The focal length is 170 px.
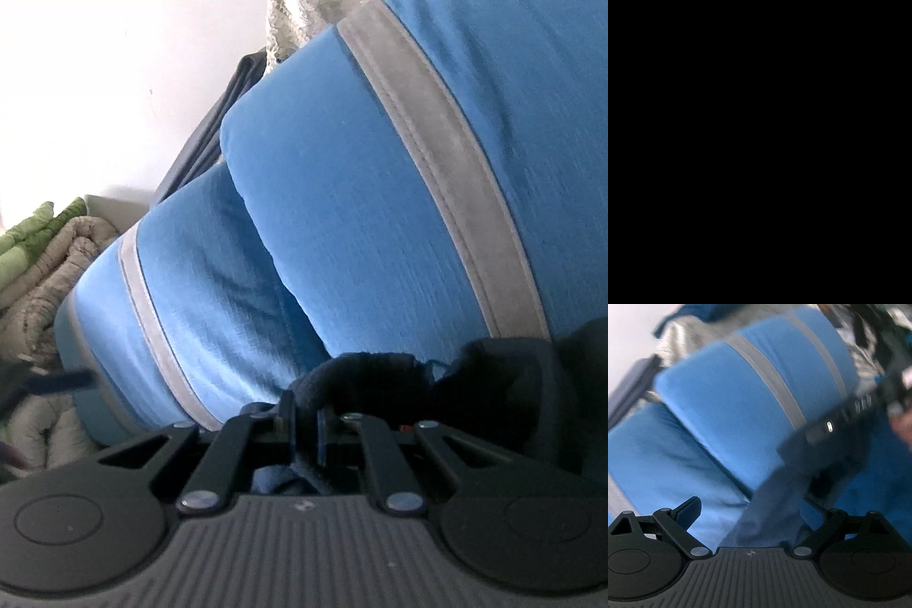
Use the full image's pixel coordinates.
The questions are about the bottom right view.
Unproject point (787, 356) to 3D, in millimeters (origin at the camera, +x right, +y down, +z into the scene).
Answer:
(69, -237, 366)

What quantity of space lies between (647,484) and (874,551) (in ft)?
1.05

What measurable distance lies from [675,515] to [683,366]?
0.30 metres

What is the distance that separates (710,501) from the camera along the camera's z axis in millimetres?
311

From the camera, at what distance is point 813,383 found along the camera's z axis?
1.307 ft

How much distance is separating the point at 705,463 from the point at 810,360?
36.2cm

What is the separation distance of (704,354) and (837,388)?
14.03 inches

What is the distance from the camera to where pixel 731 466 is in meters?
0.34

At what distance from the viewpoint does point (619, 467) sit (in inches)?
9.00

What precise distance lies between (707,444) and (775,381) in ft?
0.64

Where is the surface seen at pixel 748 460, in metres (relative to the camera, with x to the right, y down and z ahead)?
(-0.023, 0.007, 0.339)

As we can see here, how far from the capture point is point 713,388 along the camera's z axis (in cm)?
30.7

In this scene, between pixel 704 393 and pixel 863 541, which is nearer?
pixel 863 541

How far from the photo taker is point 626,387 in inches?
10.77

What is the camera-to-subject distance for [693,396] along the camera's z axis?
0.961ft

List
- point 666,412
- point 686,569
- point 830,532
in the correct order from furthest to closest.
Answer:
1. point 666,412
2. point 830,532
3. point 686,569

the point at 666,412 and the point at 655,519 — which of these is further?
the point at 666,412

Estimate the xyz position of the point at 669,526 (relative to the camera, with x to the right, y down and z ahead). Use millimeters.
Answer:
(-45, 35, 74)

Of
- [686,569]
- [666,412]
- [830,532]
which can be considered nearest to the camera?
[686,569]

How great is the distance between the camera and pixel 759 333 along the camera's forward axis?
1.112 ft

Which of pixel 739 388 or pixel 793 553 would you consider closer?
pixel 793 553

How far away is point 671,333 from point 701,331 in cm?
7.8

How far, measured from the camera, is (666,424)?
0.30 m
